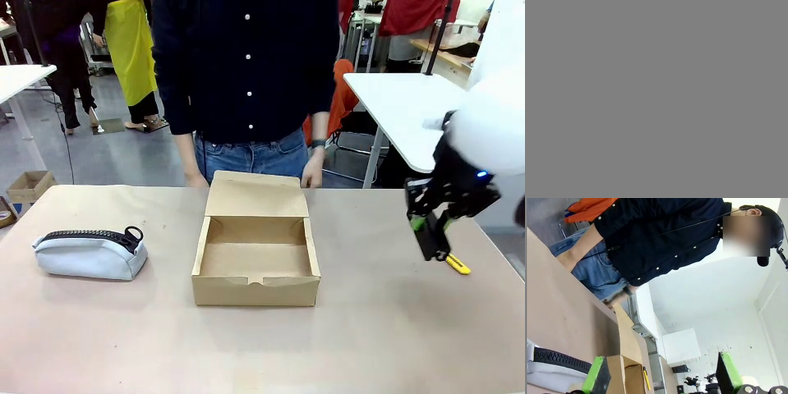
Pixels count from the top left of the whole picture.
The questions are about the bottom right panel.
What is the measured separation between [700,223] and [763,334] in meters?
3.25

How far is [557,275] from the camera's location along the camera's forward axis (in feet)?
1.73

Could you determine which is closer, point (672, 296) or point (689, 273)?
point (689, 273)

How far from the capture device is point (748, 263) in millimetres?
2508

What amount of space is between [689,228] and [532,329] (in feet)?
2.01

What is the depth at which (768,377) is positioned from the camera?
2.94m

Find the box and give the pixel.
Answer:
(628,383)

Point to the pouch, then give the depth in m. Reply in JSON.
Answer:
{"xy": [548, 363], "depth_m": 0.295}

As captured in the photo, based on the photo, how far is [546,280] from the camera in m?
0.47

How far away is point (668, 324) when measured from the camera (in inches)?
139.70

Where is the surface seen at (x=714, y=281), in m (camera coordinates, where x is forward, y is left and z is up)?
(2.736, -0.788, 0.201)

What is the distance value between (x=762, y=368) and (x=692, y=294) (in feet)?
6.03

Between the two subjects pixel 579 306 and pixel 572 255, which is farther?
pixel 572 255

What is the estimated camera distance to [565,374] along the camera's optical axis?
33.9 cm

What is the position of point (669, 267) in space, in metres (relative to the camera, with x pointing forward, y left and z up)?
(0.862, -0.052, 0.124)

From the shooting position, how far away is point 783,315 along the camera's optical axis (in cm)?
254.2

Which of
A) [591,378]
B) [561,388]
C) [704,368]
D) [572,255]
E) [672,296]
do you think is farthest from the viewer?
[704,368]

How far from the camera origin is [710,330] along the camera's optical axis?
351.3 cm

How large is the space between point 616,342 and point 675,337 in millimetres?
1728
